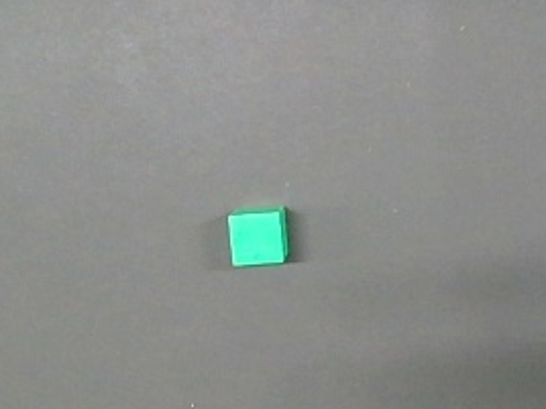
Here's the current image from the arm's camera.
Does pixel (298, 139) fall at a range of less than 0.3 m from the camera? No
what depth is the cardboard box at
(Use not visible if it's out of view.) not visible
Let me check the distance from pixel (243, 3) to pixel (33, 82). ~0.159 m
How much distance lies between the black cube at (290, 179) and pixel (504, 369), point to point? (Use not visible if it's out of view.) not visible
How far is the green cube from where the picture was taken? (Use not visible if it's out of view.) ~0.545 m
